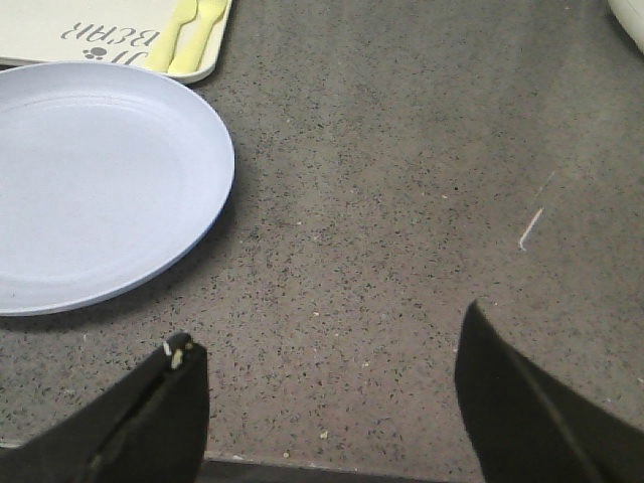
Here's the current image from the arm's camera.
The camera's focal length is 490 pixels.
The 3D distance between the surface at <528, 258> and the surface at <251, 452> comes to 23.4 cm.
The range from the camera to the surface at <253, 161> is 39.2 cm.
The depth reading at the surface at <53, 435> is 7.4 cm.
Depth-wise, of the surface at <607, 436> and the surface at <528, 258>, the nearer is the surface at <607, 436>.
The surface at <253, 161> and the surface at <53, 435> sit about 33.0 cm from each other.
